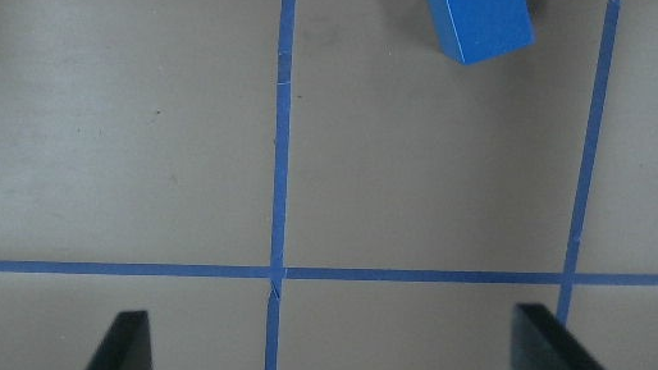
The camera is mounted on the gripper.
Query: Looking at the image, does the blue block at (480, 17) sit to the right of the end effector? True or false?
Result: True.
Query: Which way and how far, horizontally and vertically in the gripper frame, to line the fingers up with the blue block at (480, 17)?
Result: It's 115 millimetres right and 95 millimetres up in the gripper's frame.
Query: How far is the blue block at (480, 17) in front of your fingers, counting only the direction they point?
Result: 233 millimetres along the approach axis.
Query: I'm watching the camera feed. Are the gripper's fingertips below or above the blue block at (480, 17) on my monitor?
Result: The gripper's fingertips appear below the blue block at (480, 17) in the photo.
